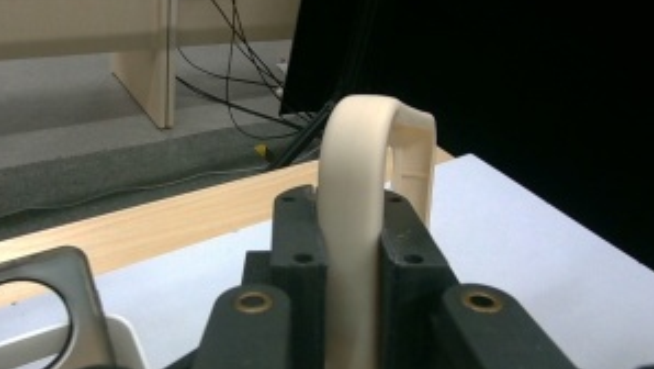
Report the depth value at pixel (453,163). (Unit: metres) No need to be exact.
0.67 metres
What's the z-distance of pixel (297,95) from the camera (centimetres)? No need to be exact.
168 centimetres
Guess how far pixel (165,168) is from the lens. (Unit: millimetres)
1625 millimetres
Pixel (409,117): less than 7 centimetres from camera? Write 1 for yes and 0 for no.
0
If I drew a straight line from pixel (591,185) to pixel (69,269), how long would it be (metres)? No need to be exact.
1.09 metres
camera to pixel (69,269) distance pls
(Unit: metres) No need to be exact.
0.24 metres
